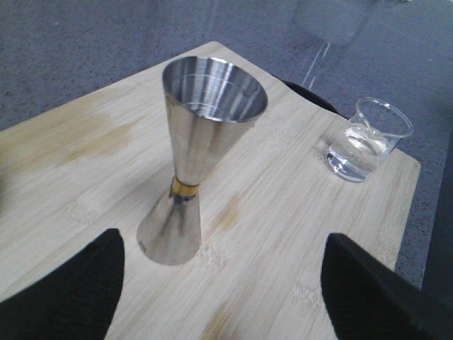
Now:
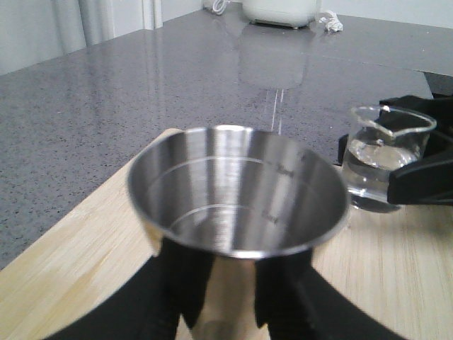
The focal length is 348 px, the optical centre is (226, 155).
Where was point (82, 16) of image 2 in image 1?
out of view
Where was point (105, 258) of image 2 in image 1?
[142, 119]
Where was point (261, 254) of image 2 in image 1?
moved
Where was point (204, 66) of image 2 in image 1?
out of view
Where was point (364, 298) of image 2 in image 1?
[317, 206]
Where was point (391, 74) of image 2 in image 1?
[434, 58]
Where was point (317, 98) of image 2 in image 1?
[354, 58]
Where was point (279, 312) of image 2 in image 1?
on the gripper
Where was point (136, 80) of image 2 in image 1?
out of view
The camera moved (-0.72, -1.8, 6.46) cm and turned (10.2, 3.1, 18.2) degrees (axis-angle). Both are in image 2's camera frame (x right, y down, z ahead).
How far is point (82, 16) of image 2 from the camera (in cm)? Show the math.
Same point in image 1: out of view, so can't triangulate
Depth by eye: about 66.6 cm
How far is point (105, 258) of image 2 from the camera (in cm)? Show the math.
Same point in image 1: (142, 119)
Lens distortion: small
Without the rotation = (142, 119) rotated by (-10.2, -3.1, -18.2) degrees = (124, 212)
Disparity in y = 212 - 258 = -46 px
Pixels from centre = 212 - 155 = 57 px
Depth = (focal length * move down - pixels from centre * move ahead) / disparity = (348 * (-1.8) - 57 * 6.46) / (-46) = (-626.4 - 368.22) / (-46) = -994.62 / (-46) = 21.6 cm
